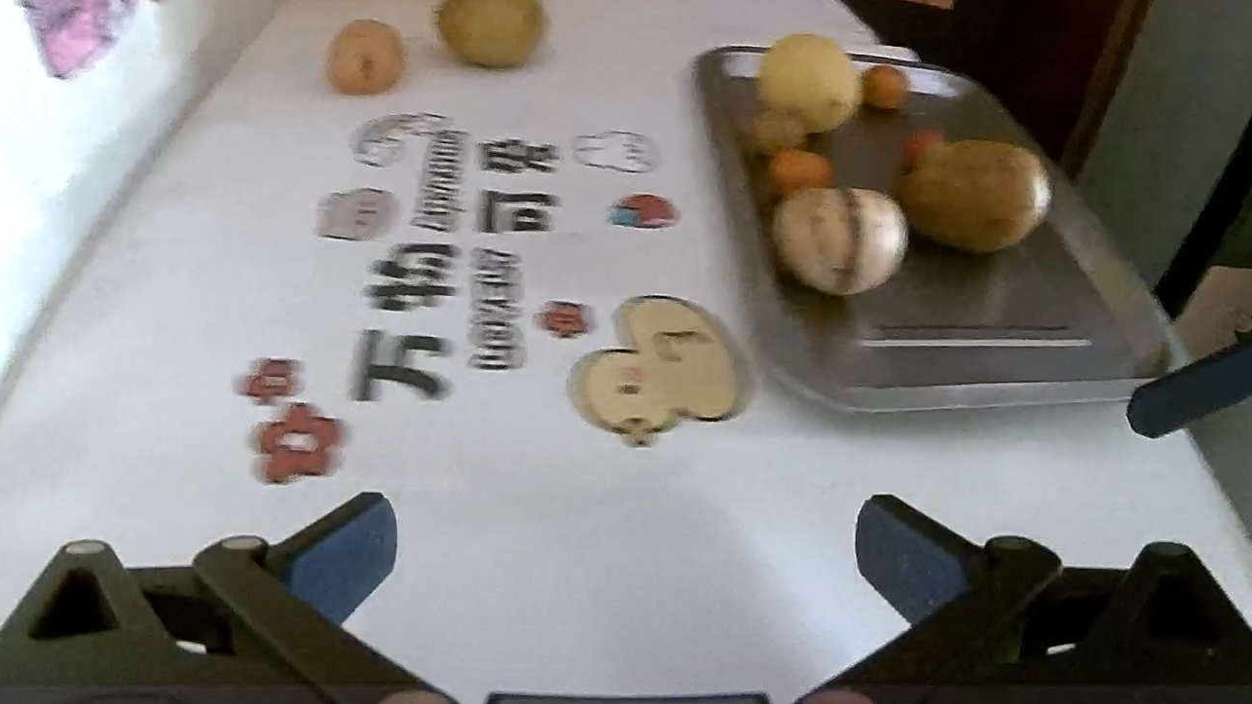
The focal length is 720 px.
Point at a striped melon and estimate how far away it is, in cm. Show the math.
Position in the image: (833, 239)
Endpoints: (840, 189), (840, 296)
Apparent size = 296 - 189 = 107 px
Actual size ≈ 4.2 cm
Depth = focal length · actual size / apparent size = 720 · 4.2 / 107 = 28.3 cm
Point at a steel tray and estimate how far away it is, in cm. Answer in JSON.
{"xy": [962, 391], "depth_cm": 23.7}
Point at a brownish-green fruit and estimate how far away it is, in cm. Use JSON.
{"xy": [975, 194], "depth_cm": 28.8}
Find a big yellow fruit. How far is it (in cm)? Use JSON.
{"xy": [810, 84], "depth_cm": 35.7}
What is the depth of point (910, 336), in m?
0.275
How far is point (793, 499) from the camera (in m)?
0.217
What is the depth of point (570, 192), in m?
0.324
